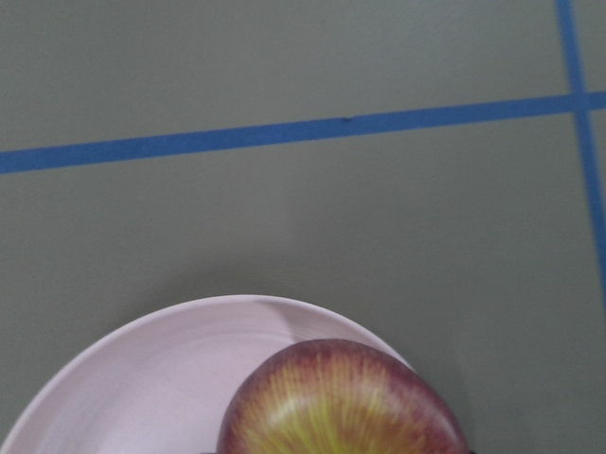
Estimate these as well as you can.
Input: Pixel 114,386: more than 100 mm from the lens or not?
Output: Yes.
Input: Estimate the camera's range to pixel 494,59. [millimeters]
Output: Approx. 236 mm.
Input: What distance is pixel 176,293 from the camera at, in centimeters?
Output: Approx. 20.7 cm.
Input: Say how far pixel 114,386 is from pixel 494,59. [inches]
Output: Approx. 9.8 in.
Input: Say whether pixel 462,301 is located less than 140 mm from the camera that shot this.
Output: No.
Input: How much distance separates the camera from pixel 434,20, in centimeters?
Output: Approx. 23.2 cm.
